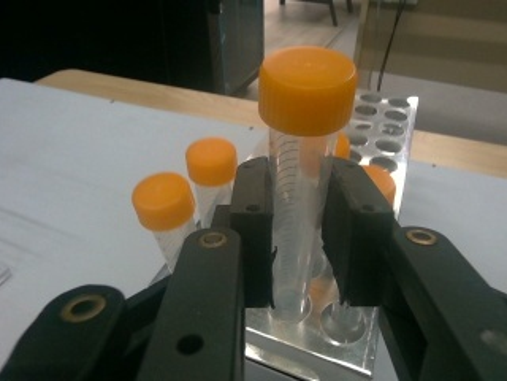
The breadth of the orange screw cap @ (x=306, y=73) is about 1.8 centimeters.
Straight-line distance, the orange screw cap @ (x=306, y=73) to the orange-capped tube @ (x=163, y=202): 7.5 centimeters.
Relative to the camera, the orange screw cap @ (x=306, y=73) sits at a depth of 6.4 centimeters.
